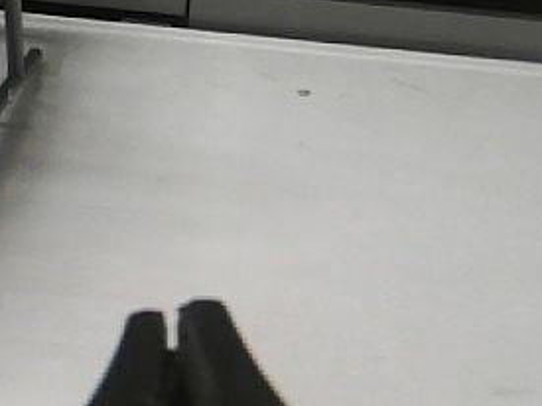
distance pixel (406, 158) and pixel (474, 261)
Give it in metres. 0.10 m.
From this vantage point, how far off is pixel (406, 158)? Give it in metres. 0.57 m.
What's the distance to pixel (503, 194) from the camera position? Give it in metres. 0.55 m.
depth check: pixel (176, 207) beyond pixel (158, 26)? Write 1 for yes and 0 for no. 0
